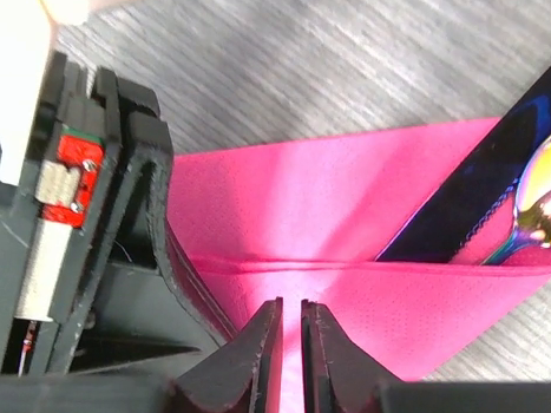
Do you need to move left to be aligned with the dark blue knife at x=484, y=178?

No

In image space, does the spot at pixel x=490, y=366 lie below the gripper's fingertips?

Yes.

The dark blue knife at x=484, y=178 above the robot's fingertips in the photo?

Yes.

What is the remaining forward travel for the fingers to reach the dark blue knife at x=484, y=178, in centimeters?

The approach-axis offset between the TCP and the dark blue knife at x=484, y=178 is 3.4 cm.

